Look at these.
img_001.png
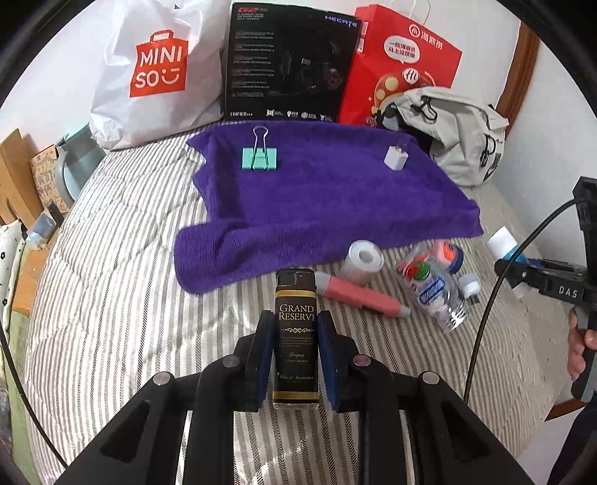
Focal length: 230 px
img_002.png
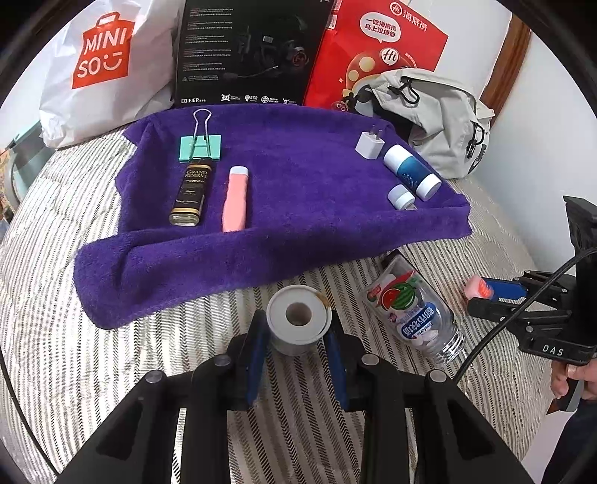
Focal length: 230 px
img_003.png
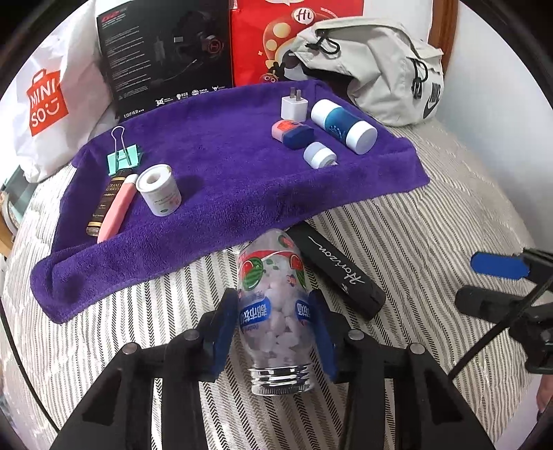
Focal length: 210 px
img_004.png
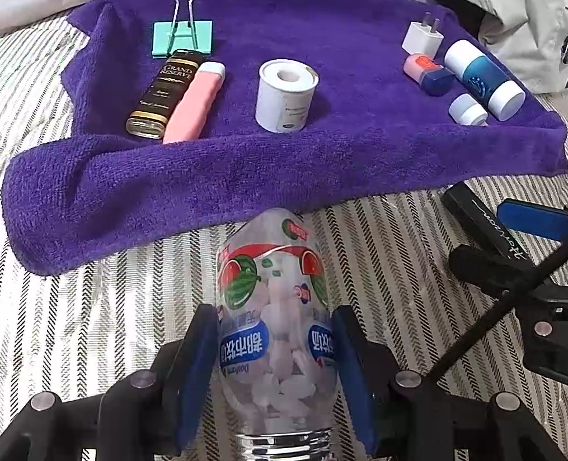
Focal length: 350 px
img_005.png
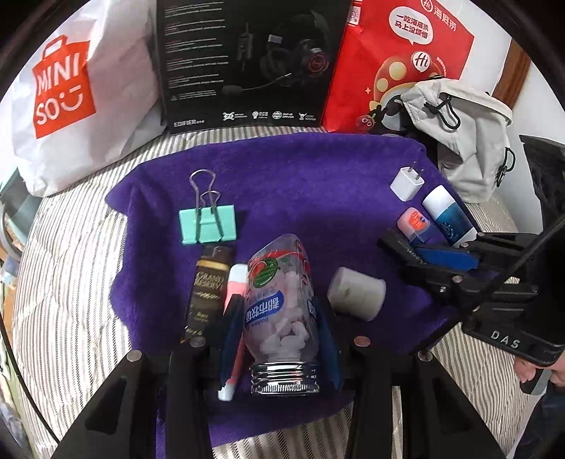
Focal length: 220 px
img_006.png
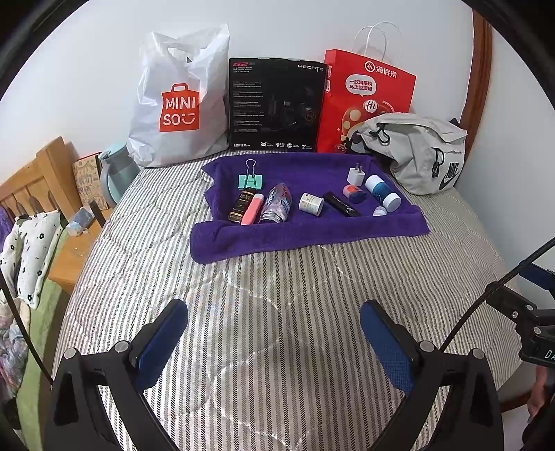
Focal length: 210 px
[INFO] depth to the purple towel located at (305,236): 27.8 centimetres.
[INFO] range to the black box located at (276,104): 40.2 centimetres.
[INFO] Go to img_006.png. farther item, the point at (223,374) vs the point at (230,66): The point at (230,66).
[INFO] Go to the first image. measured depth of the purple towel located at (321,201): 23.8 centimetres.
